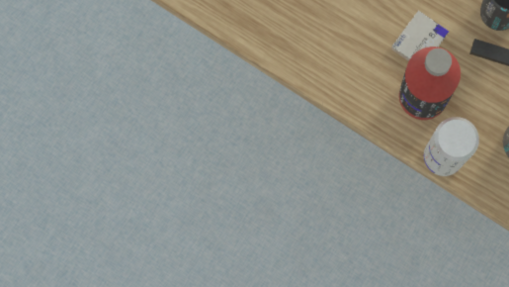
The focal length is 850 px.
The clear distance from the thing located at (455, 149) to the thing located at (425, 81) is 2.7 cm.
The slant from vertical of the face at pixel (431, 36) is 90 deg.
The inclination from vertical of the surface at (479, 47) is 89 deg.
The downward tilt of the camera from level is 78 deg.
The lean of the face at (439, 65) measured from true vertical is 90 deg.
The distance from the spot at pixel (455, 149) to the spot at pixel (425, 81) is 8.8 cm.
